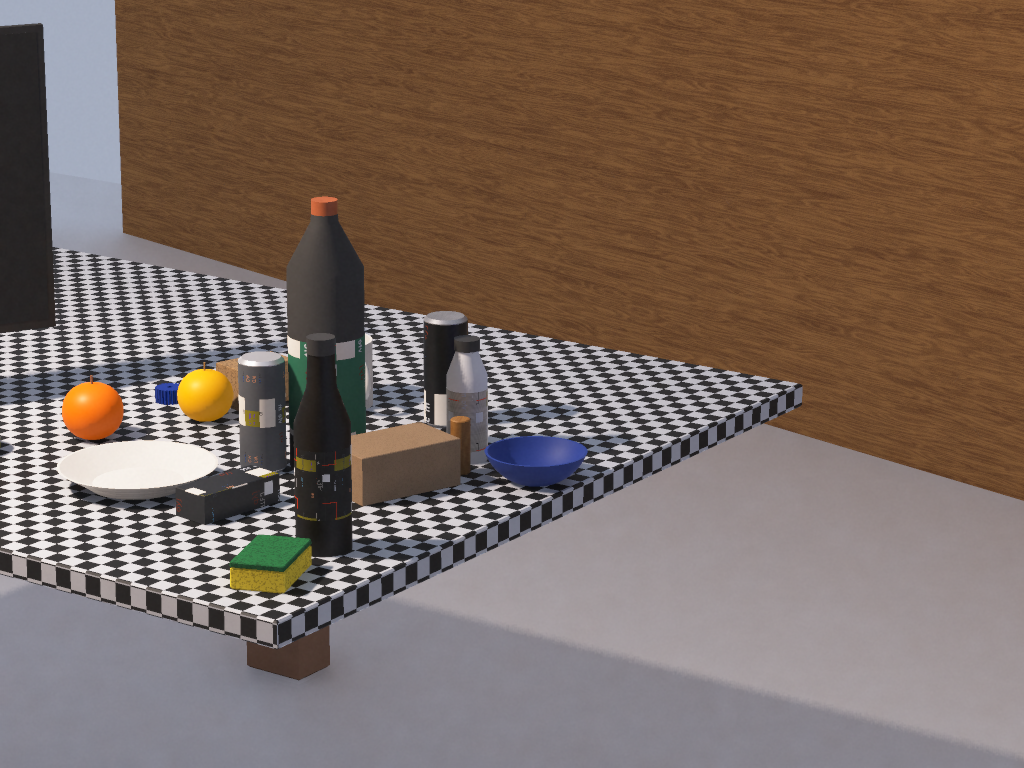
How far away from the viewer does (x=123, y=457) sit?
3.357m

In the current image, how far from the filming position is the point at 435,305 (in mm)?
7584

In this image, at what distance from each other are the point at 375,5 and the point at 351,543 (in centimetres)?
460.6

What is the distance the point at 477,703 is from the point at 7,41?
199.0 centimetres

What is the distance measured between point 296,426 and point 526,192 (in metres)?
4.235

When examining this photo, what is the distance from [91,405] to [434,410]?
1.335 ft

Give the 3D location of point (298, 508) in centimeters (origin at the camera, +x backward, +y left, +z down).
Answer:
(-306.4, 22.3, 13.0)

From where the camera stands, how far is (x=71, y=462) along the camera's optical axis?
3.313 metres

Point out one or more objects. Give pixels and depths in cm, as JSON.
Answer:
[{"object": "bottle", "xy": [327, 309], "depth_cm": 328.2}, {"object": "sponge", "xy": [270, 563], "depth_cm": 295.7}]

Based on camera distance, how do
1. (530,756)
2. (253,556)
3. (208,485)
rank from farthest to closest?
(530,756)
(208,485)
(253,556)

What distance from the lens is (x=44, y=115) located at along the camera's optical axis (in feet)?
11.529

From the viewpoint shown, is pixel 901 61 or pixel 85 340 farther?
pixel 901 61

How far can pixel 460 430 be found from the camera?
331.9 cm

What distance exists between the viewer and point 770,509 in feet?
20.204

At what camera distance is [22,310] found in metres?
3.561

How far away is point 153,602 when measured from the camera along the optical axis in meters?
2.974

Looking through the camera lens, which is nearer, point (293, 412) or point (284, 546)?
point (284, 546)

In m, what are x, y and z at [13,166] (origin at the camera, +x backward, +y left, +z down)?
(-3.511, 0.598, -0.261)
